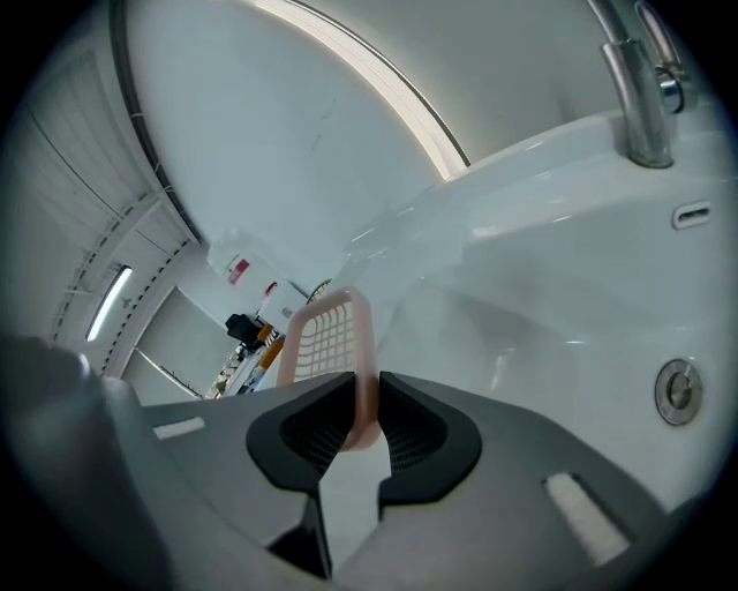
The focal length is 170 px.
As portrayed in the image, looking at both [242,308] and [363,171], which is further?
[242,308]

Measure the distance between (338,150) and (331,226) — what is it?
0.683 feet

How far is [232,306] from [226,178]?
3381 mm

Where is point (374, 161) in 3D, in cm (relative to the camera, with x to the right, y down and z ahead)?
(0.6, -21.5, 25.3)

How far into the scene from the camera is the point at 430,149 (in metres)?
0.21

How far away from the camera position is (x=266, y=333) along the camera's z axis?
9.401 ft

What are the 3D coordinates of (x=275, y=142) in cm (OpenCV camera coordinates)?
(-21.9, -33.8, 30.0)

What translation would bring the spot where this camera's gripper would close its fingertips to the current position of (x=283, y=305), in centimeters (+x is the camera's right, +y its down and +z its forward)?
(-53.2, 4.3, 90.3)

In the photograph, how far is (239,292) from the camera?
979 millimetres

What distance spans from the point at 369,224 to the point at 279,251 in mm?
589

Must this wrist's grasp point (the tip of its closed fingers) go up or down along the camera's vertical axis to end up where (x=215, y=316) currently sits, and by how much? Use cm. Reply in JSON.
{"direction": "down", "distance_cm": 49.3}

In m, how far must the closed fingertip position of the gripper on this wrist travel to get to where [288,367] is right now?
0.07

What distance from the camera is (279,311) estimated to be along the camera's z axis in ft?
3.29

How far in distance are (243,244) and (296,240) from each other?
0.60m

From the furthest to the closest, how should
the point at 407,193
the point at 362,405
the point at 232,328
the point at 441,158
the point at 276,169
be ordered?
the point at 232,328 > the point at 276,169 > the point at 407,193 > the point at 441,158 > the point at 362,405

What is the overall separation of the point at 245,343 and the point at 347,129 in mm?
3826

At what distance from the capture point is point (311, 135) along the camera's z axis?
25.6 cm

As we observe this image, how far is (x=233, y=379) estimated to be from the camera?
2.70 meters

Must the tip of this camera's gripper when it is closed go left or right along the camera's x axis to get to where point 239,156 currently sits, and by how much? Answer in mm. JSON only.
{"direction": "left", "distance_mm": 400}

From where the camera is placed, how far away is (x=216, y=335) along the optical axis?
2.84 metres

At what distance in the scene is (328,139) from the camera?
251 millimetres

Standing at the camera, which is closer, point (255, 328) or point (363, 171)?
point (363, 171)

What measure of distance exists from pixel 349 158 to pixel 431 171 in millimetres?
147

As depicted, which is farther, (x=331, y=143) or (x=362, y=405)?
(x=331, y=143)

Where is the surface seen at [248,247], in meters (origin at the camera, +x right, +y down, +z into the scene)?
(-0.750, -0.260, 0.933)

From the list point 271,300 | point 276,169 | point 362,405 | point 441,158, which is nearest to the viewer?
point 362,405

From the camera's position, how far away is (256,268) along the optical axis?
966 millimetres
